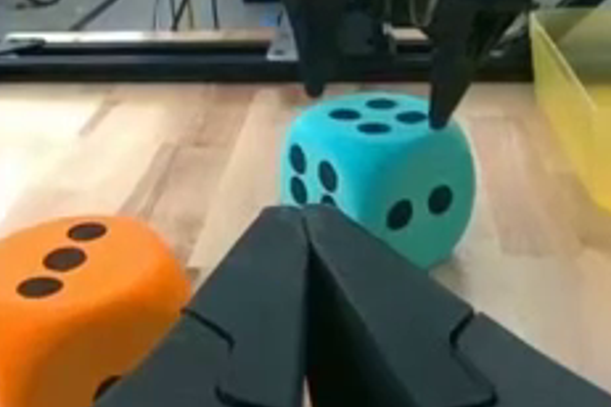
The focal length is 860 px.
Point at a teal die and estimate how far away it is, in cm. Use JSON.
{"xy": [384, 167], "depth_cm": 43.1}
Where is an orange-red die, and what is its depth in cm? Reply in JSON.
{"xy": [72, 289], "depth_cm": 31.8}
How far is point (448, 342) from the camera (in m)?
0.069
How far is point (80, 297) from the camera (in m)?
0.312
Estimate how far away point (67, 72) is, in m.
0.823
